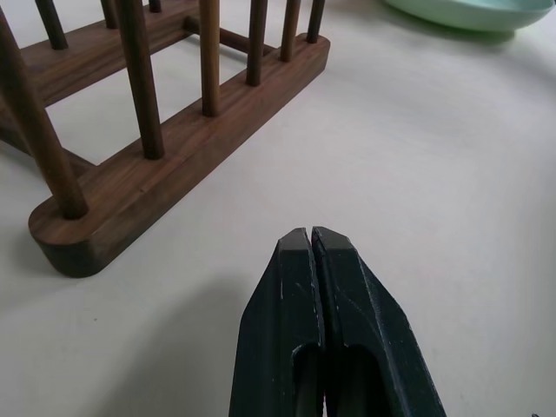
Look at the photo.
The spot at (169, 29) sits 232 mm from the camera.
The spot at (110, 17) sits 202 mm from the camera.
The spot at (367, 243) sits 147 mm from the camera.
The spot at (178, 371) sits 104 mm from the camera.
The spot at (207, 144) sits 151 mm from the camera.
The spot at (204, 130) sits 154 mm from the camera.
